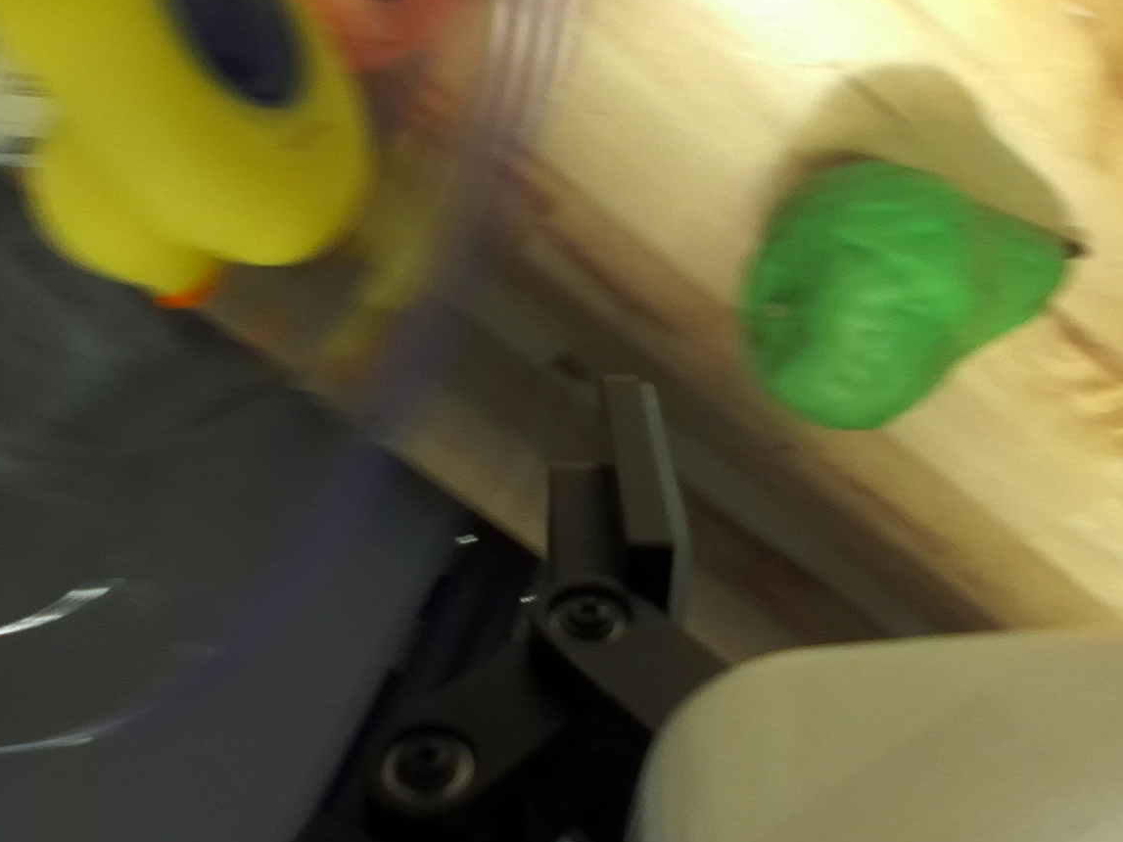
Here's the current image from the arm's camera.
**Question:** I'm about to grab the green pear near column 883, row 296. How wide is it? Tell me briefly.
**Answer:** The green pear near column 883, row 296 is approximately 6.4 cm in width.

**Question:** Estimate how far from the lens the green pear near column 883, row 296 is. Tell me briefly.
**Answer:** The range from the camera to the green pear near column 883, row 296 is 26.2 cm.

